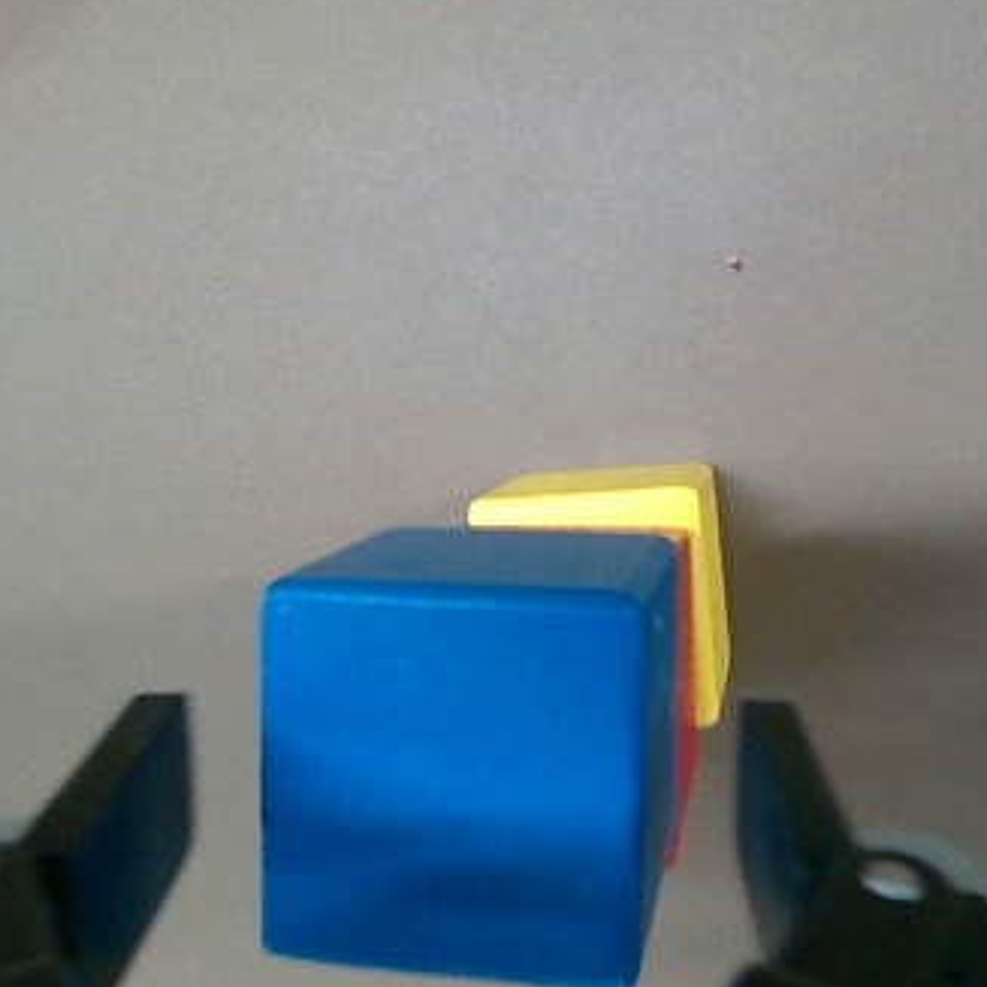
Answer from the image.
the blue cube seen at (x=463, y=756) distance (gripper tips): 1.0 in.
